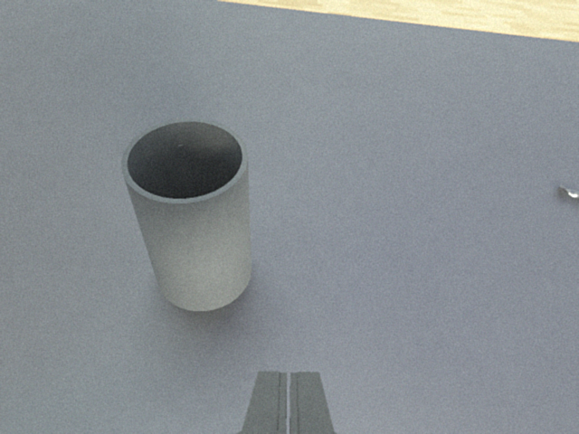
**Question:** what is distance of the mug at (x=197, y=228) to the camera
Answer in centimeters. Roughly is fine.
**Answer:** In this image, the depth of the mug at (x=197, y=228) is roughly 24 cm.

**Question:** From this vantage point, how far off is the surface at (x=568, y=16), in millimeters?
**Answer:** The z-distance from the camera to the surface at (x=568, y=16) is 1954 mm.

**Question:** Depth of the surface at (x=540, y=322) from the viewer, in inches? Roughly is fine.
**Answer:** The z-distance from the camera to the surface at (x=540, y=322) is 12 in.

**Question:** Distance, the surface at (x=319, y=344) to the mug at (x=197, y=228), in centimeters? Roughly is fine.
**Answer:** The Euclidean distance from the surface at (x=319, y=344) to the mug at (x=197, y=228) measures 11 cm.

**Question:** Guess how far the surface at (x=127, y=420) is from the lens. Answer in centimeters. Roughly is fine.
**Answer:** From the lens, the surface at (x=127, y=420) is about 26 cm away.

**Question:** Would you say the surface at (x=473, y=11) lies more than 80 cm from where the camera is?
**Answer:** yes

